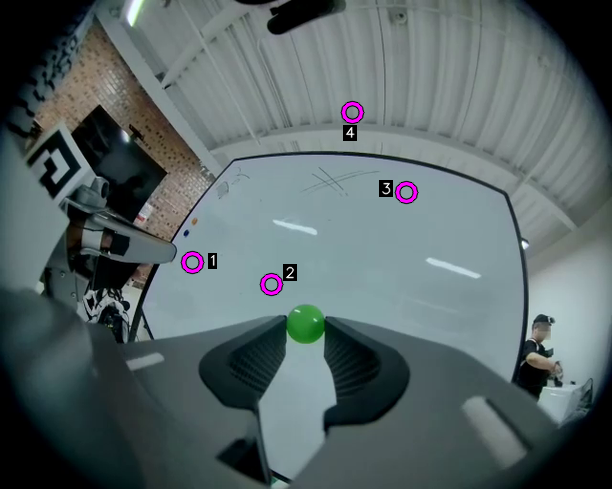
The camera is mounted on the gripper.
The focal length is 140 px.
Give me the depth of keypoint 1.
39.7cm.
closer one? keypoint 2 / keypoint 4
Keypoint 2.
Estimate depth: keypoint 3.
31.0cm.
